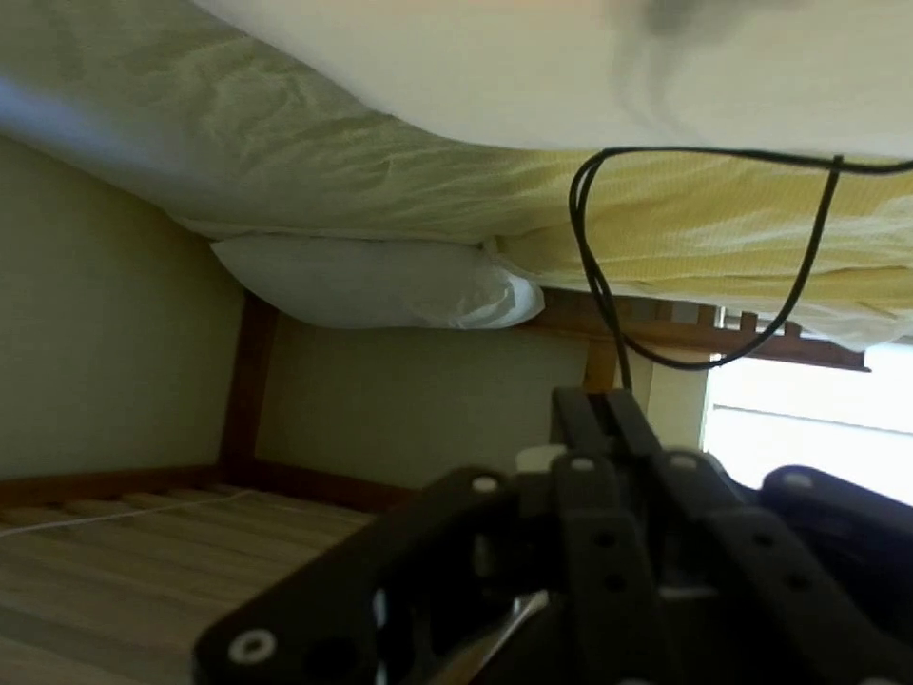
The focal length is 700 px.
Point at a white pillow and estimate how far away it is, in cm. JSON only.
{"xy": [347, 283], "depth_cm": 142.6}
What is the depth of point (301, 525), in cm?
142.3
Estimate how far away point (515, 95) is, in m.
0.288
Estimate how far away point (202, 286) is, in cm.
160.3
